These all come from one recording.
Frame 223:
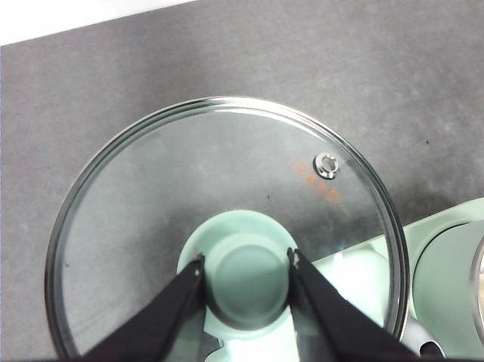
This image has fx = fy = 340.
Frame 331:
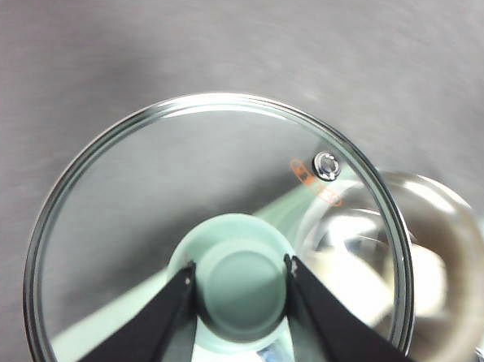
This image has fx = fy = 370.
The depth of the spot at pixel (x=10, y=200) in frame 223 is 38 cm.
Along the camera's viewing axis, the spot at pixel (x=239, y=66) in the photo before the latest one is 45 cm out.
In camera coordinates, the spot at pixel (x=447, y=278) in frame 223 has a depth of 29 cm.
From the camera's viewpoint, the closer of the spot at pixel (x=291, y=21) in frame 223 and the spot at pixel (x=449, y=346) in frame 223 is the spot at pixel (x=449, y=346) in frame 223.
